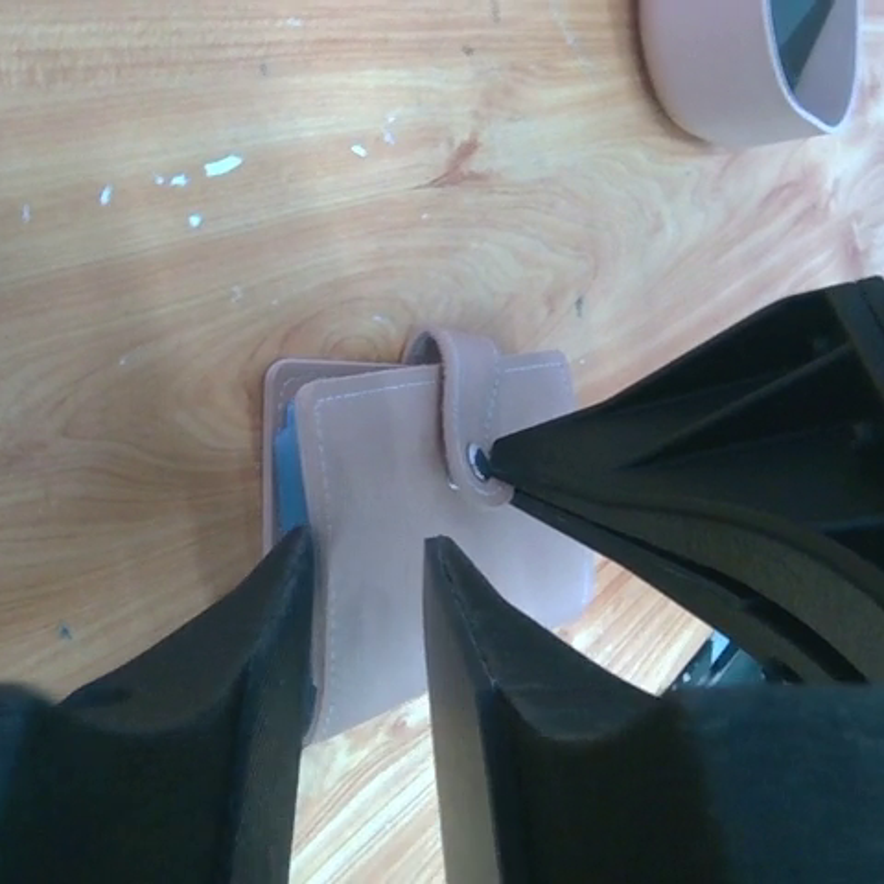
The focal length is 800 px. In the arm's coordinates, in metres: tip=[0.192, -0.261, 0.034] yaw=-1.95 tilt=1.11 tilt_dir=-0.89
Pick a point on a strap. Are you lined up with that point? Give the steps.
Strap: pixel (466, 354)
Going straight down, the gripper lands at: (371, 548)
Gap right in the picture ≈ 0.039 m
Gap up in the picture ≈ 0.042 m
Picture right, in the arm's axes = (cos(yaw), sin(yaw)) = (cos(-1.95), sin(-1.95)) = (-0.370, -0.929)
Picture up, in the arm's axes = (-sin(yaw), cos(yaw)) = (0.929, -0.370)
Move = gap right × picture right + gap up × picture up = 0.039 × (-0.370, -0.929) + 0.042 × (0.929, -0.370) = (0.025, -0.052) m
Goal = tip + move = (0.192, -0.261) + (0.025, -0.052) = (0.217, -0.313) m
Length of the move = √(0.025² + (-0.052)²) = 0.058 m
Lined up (within 0.02 m)? 0.058 ≥ 0.02, so no
